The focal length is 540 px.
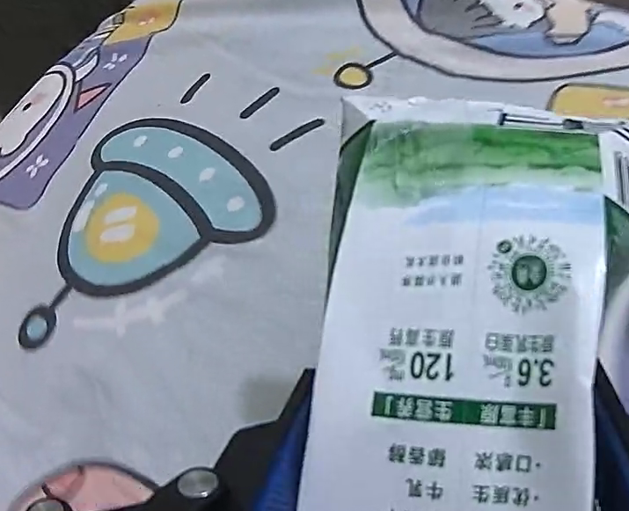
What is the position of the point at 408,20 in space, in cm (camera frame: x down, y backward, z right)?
(-16.3, -34.7, 5.9)

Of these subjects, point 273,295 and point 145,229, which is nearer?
point 273,295

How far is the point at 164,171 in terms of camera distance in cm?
32.8

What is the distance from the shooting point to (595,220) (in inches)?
3.74

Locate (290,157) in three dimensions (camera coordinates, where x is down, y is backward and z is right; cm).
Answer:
(-5.5, -30.6, -1.4)

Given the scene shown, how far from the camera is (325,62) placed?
13.61 inches

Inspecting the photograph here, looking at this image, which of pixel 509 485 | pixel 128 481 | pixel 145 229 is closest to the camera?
pixel 509 485

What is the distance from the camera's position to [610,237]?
100 mm

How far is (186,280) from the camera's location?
0.912 ft

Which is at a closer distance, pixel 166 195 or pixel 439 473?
pixel 439 473

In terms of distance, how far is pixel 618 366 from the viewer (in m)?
0.19

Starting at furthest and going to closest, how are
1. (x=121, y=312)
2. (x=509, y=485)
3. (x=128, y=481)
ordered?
(x=121, y=312), (x=128, y=481), (x=509, y=485)

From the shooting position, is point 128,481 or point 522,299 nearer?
point 522,299

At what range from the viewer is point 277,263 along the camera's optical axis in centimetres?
26.8

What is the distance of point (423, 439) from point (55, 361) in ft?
0.82

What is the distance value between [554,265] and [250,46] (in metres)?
0.34

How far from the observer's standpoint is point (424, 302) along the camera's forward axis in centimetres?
10.1

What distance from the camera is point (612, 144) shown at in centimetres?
10.7

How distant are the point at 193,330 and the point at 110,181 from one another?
0.14m

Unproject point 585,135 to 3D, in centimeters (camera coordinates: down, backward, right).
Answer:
(-2.8, -10.9, 6.0)

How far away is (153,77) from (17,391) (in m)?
0.25

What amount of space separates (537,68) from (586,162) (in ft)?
0.73
